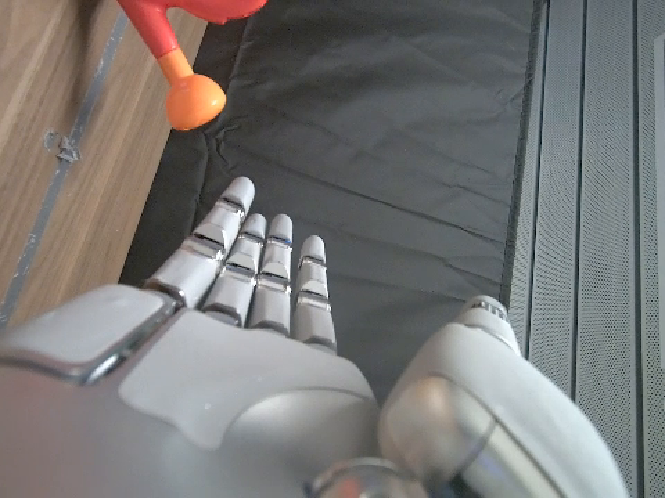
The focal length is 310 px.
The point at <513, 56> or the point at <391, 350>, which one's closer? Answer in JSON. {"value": "point at <391, 350>"}
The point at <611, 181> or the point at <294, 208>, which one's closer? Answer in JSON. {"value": "point at <294, 208>"}
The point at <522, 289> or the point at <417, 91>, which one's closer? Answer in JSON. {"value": "point at <417, 91>"}
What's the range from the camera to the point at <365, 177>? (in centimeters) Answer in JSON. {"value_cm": 71.2}
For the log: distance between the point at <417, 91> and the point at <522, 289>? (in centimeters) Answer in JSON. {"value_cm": 61.6}
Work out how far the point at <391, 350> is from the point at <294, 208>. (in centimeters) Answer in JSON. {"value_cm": 35.6}
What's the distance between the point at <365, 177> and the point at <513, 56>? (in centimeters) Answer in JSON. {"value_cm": 60.4}
